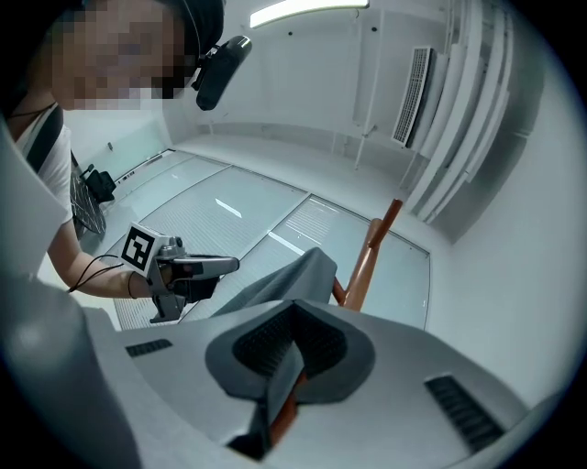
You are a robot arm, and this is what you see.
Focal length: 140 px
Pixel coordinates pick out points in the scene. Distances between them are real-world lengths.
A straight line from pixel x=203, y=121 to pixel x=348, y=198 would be three thousand nine hundred sixty-five millimetres long.
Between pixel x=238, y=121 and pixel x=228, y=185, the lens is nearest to pixel x=228, y=185.
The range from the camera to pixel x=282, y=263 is seven hundred twenty-nine millimetres.
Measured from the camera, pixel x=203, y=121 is two thousand five hundred thirty-three millimetres away.
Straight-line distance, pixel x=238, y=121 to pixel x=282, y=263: two thousand eight hundred ten millimetres.
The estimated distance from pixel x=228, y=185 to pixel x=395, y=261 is one thousand four hundred eighty millimetres.
